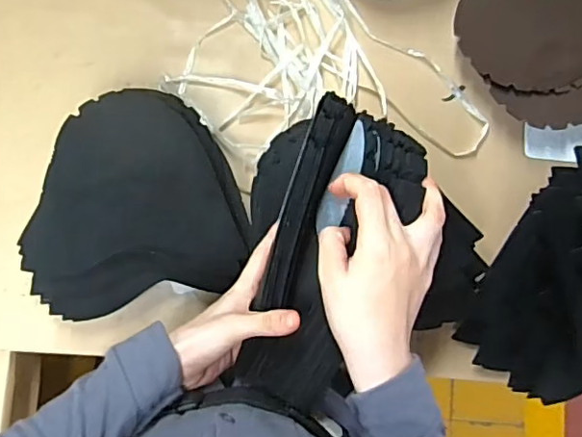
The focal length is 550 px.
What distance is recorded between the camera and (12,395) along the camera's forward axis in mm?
717

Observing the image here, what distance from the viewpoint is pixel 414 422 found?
388 mm

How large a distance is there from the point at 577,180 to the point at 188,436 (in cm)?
40.2

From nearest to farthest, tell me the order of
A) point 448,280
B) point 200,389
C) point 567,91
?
point 200,389, point 448,280, point 567,91

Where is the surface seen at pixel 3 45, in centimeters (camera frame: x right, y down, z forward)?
(-38.0, -22.9, 70.4)

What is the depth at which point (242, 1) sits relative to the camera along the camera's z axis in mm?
713

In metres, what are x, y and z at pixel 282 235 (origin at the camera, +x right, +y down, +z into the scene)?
(-0.007, 0.011, 0.425)

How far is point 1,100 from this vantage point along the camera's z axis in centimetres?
70.3

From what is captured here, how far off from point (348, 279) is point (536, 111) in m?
0.442

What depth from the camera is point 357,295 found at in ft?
1.277

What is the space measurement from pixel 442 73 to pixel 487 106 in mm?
73

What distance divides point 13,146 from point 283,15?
0.389m

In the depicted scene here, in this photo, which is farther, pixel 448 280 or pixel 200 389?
pixel 448 280

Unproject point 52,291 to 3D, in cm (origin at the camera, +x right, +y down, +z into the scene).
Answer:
(-27.9, 8.2, 64.8)

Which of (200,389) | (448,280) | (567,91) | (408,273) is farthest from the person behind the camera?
(567,91)

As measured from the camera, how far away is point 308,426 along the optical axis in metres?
0.427

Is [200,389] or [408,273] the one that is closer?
[408,273]

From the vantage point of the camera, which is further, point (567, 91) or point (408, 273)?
point (567, 91)

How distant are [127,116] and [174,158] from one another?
7.1 cm

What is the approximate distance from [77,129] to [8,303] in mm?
246

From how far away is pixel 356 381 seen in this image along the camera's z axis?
15.60 inches

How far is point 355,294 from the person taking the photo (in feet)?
1.278

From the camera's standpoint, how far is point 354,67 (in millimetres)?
720
